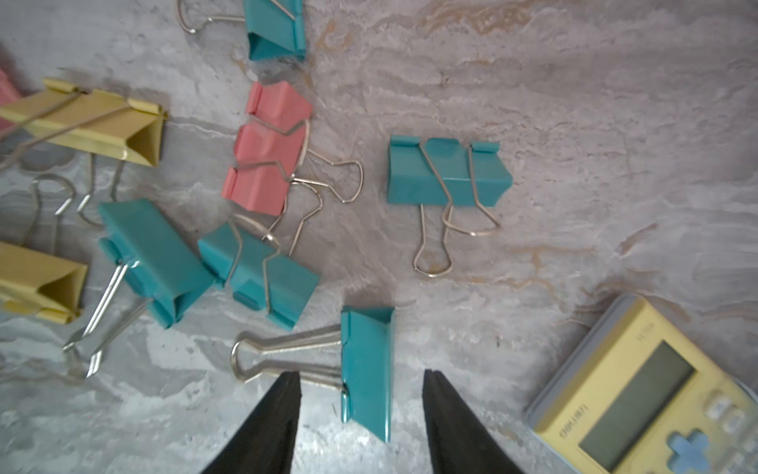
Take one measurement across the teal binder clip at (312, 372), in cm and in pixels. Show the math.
Real size ~ 8.0 cm
Opposite edges: (233, 372), (393, 374)
Apparent size = sqrt((393 - 233)**2 + (374 - 372)**2) = 160 px
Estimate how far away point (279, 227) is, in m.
0.130
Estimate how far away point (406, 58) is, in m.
0.129
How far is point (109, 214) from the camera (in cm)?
11.0
